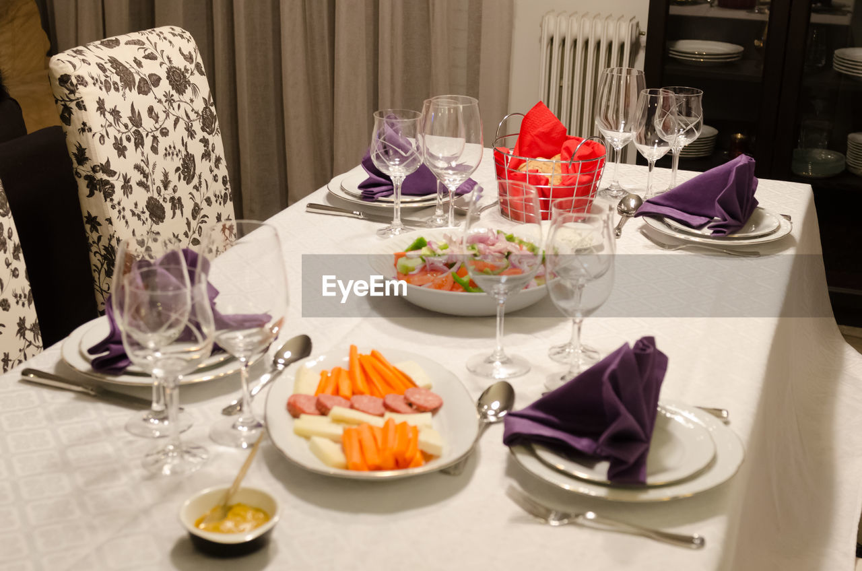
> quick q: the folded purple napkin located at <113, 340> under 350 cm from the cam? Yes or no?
Yes.
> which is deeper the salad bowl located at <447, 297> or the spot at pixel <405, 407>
The salad bowl located at <447, 297>.
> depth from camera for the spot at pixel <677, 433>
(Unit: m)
1.603 m.
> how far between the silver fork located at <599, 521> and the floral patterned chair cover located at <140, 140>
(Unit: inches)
58.1 in.
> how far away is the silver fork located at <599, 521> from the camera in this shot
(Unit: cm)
148.0 cm.
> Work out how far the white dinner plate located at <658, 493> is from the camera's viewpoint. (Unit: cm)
149.9 cm.
